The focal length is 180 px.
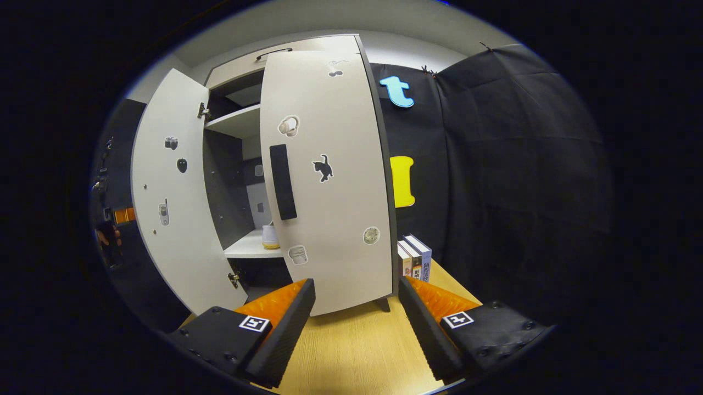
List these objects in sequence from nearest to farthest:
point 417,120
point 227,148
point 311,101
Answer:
point 311,101 < point 227,148 < point 417,120

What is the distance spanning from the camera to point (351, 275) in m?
0.397

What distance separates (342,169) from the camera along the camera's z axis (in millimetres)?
351

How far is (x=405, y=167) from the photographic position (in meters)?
0.871

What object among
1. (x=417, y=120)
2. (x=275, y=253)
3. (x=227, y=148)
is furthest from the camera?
(x=417, y=120)

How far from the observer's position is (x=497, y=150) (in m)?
0.595

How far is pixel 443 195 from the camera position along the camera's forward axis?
95.0 cm

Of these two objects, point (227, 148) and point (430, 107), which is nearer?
point (227, 148)

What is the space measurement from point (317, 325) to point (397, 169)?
85.7cm

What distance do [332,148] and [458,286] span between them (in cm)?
74.3

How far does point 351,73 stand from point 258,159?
52.6cm

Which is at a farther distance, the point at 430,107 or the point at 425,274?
the point at 430,107

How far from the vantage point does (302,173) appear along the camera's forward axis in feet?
1.098

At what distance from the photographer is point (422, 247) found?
0.524m

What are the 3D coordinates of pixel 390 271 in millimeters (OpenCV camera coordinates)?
(100, 209, 422)

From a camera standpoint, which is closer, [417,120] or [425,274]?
[425,274]

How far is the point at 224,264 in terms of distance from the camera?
0.387 metres

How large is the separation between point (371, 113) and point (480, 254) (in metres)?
1.007

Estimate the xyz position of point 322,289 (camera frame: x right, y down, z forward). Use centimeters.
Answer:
(-7.8, 25.1, 38.8)

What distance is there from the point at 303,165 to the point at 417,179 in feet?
2.364

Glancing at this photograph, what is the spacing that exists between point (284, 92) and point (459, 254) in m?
1.230

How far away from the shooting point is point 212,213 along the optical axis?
1.295 feet

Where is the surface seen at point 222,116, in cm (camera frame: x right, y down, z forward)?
(-47.0, -35.4, 41.8)
